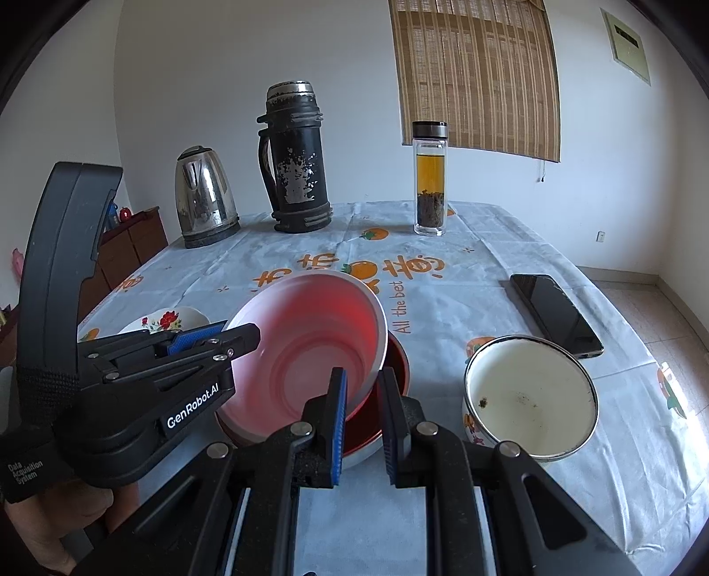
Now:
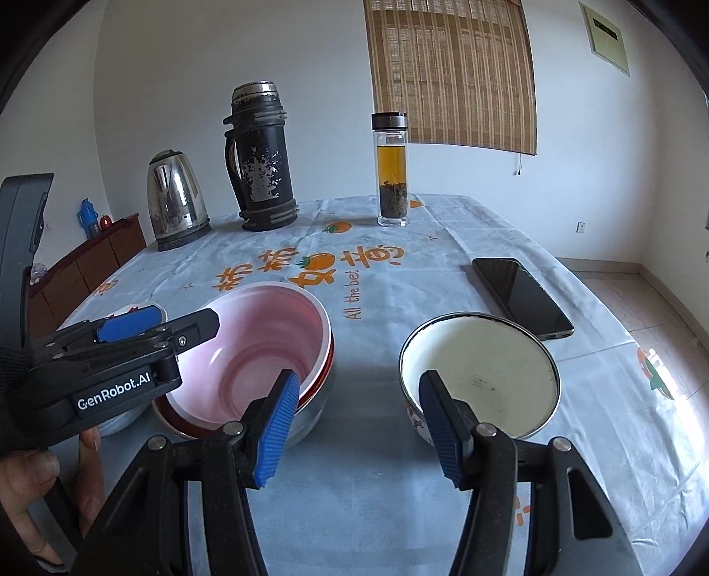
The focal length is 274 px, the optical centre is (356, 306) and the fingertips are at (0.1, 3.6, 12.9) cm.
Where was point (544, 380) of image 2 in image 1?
[584, 401]
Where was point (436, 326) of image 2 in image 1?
[492, 348]
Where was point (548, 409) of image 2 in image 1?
[587, 428]
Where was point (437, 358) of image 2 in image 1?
[490, 376]
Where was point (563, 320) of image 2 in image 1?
[594, 340]
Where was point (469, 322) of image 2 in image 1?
[520, 345]
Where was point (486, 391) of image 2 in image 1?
[528, 407]
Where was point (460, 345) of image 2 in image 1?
[511, 366]
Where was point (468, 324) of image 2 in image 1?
[519, 346]
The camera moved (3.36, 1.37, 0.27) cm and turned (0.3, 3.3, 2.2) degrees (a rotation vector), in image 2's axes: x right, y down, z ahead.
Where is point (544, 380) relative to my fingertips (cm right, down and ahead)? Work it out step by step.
In image 1: (584, 401)
Lens distortion: too large to triangulate
Depth by eye: about 13.3 cm
Right of the camera: about 11.4 cm
Down from the camera: about 4.6 cm
From the fingertips = (right, down, depth) - fingertips = (11.4, 4.6, 13.3) - (0.1, 3.6, 12.9) = (11.3, 1.0, 0.4) cm
Would closing now pinch that exact spot? no
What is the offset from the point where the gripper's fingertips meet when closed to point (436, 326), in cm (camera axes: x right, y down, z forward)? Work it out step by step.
In image 1: (492, 348)
Lens distortion: too large to triangulate
Depth by eye: about 17.8 cm
Right of the camera = (x - centre x) * depth / focal length = (436 - 356) * 17.8 / 274 = 5.2 cm
Down from the camera = (y - centre y) * depth / focal length = (326 - 306) * 17.8 / 274 = 1.3 cm
From the fingertips = (right, down, depth) - fingertips = (5.2, 1.3, 17.8) - (0.1, 3.6, 12.9) = (5.1, -2.3, 4.9) cm
Would closing now pinch that exact spot? no
